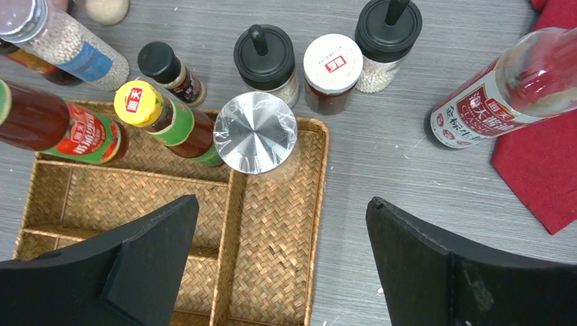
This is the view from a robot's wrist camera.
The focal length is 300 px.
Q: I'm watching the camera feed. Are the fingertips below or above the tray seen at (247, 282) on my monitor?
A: above
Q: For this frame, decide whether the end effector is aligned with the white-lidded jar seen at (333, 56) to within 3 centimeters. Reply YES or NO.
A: NO
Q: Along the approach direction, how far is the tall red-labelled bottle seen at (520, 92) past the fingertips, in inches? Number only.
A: 3.8
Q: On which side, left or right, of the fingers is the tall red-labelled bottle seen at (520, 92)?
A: right
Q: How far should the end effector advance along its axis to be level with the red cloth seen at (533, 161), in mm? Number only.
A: 146
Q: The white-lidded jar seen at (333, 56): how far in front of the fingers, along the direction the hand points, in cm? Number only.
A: 19.9
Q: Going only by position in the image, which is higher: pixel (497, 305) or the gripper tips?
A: the gripper tips
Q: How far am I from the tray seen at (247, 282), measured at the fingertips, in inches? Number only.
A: 10.4
